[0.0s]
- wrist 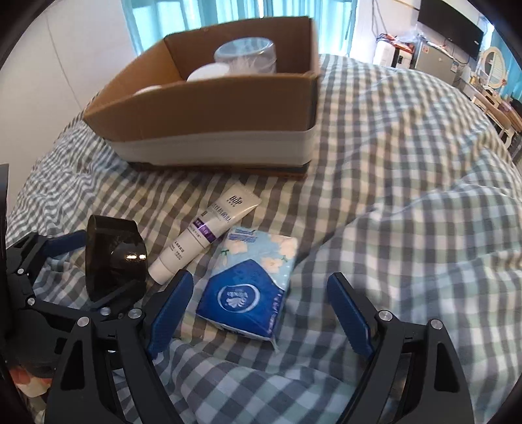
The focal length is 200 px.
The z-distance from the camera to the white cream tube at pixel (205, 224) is 0.16 m.
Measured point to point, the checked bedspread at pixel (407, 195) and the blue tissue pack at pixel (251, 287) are 0.15 m apart.
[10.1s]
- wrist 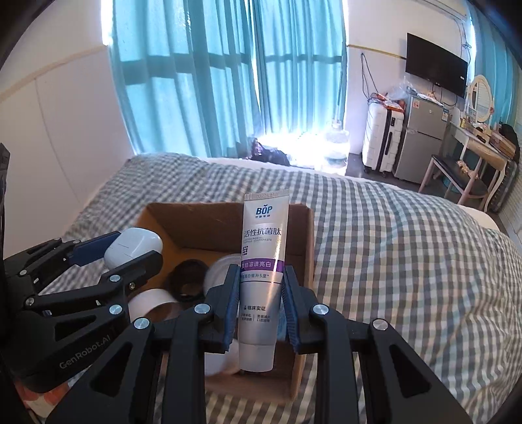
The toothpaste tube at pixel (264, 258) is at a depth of 0.12 m.
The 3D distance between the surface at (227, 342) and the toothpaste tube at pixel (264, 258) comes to 0.06 m.
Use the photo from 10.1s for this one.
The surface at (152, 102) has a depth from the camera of 0.81 m.
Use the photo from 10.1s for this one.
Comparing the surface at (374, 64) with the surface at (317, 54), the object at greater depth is the surface at (317, 54).
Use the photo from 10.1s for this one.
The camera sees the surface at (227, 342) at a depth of 0.07 m.
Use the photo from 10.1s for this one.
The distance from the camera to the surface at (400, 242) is 0.23 m.
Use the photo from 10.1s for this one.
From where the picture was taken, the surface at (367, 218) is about 0.28 m away.
